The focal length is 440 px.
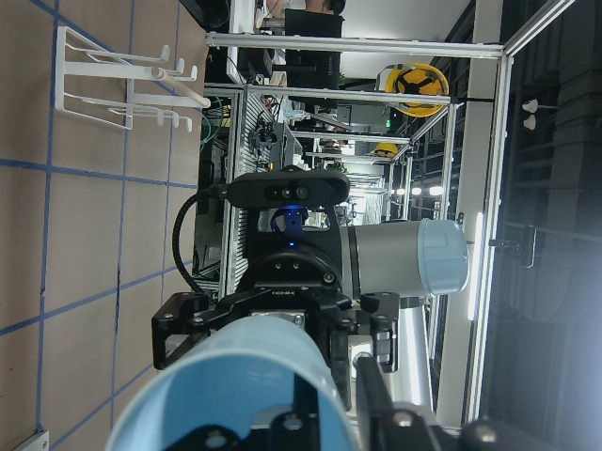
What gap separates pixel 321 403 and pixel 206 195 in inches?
9.42

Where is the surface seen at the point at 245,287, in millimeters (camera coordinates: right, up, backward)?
(-39, -41, -292)

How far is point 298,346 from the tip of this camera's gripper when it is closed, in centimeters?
2.3

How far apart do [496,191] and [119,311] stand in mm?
1123

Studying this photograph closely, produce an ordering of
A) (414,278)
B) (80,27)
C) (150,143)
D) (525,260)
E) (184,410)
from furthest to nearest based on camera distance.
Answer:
(525,260) → (150,143) → (80,27) → (414,278) → (184,410)

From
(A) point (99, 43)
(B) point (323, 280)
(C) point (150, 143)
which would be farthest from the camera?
(C) point (150, 143)

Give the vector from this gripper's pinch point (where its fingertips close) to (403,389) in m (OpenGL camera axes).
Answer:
(0.106, -0.137, -0.362)

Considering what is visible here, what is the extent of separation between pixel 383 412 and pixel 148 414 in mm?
77

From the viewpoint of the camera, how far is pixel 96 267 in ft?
2.81

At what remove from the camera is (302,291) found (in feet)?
0.84

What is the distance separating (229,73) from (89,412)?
1605 mm

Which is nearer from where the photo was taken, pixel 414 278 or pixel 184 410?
pixel 184 410

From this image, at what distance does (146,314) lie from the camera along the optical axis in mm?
1103

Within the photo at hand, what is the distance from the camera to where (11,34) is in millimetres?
593

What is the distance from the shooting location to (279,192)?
0.31 metres

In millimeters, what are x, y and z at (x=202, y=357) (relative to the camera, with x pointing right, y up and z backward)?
(-34, -44, -146)

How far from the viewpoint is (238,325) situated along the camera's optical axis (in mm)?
170

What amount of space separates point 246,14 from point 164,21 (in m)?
1.19

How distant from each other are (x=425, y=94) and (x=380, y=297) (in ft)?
6.50

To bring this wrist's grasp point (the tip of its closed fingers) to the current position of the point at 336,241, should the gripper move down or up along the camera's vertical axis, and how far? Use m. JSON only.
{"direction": "up", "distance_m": 0.046}

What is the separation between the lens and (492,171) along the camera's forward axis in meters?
1.36

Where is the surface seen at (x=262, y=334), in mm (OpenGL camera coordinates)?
(-15, -38, -156)

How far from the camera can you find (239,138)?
2.09 m

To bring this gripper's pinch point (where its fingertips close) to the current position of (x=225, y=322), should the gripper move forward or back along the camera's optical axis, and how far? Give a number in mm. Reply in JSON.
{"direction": "forward", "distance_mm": 74}

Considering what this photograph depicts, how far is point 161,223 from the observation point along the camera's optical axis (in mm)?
1144

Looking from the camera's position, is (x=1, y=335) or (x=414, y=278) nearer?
(x=414, y=278)

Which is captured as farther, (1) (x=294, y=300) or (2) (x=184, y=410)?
(1) (x=294, y=300)
